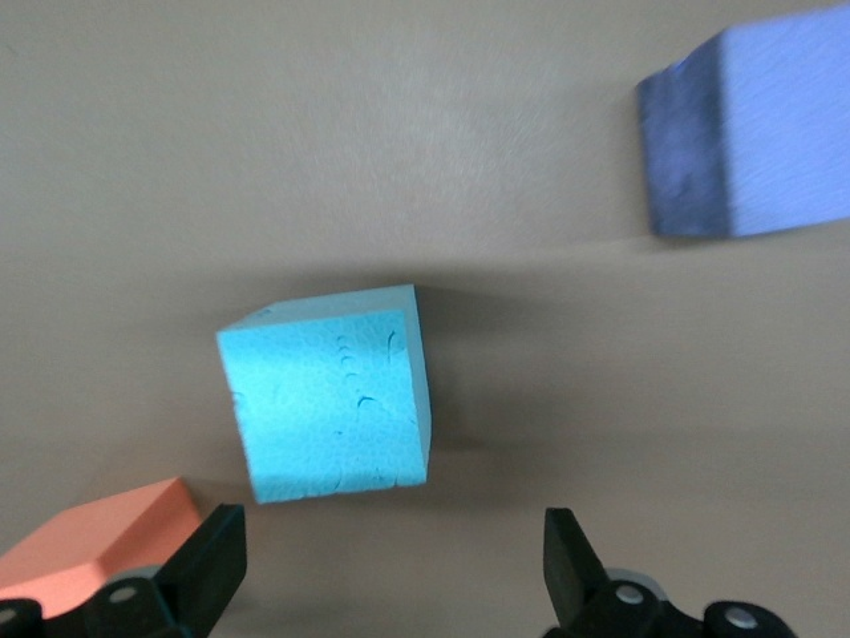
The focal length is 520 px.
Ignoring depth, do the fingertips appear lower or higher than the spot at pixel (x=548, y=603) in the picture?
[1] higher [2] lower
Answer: [1] higher
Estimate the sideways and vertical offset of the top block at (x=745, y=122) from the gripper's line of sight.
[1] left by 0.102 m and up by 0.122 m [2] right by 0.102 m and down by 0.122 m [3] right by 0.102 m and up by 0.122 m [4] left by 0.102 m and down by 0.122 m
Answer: [3] right by 0.102 m and up by 0.122 m
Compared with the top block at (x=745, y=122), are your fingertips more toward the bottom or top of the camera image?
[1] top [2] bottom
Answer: [2] bottom
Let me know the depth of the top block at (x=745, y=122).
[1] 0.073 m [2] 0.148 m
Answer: [2] 0.148 m
